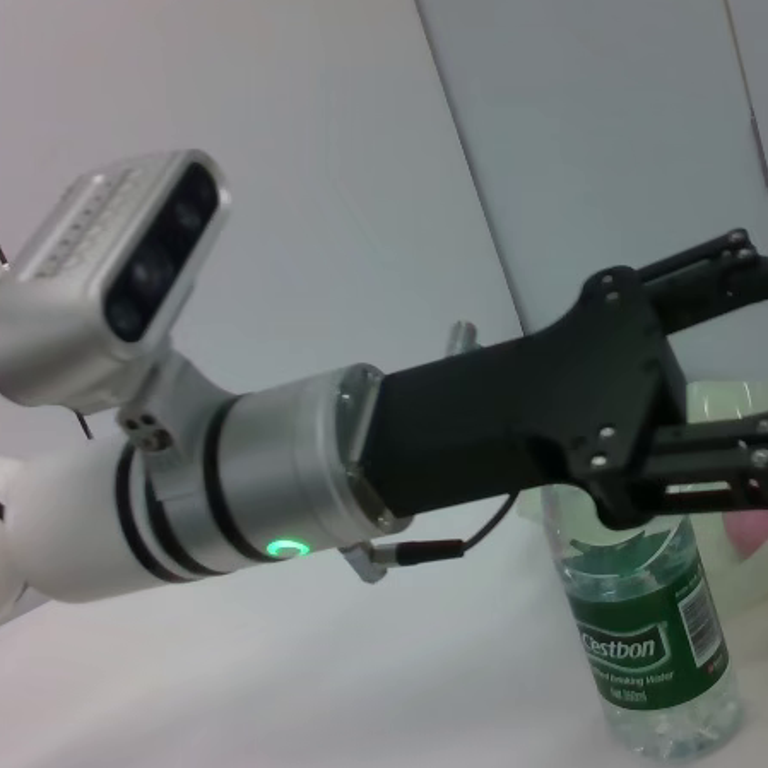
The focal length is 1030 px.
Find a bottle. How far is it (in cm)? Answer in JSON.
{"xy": [637, 590], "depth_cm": 41.4}
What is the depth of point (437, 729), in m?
0.511
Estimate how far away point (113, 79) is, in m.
0.817
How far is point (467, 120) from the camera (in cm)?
94.9
